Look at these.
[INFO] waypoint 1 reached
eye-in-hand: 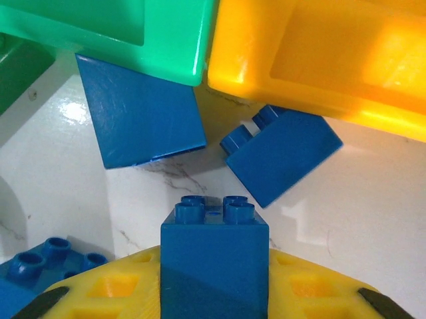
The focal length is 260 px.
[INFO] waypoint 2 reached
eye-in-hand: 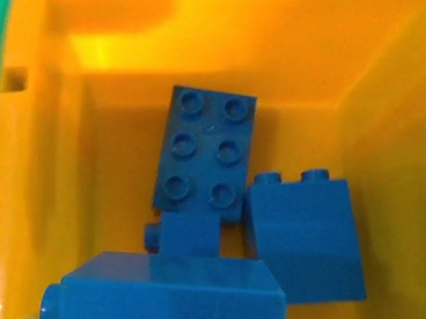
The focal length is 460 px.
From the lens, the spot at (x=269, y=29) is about 14 centimetres away.
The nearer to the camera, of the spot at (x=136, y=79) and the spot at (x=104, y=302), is the spot at (x=104, y=302).
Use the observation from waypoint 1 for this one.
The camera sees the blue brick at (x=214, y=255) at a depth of 7 centimetres.
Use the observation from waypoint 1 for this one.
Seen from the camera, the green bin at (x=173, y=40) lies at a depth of 6 centimetres.
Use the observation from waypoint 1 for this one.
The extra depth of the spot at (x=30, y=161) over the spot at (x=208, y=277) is 3 centimetres.
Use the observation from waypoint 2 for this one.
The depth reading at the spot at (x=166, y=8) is 12 centimetres.
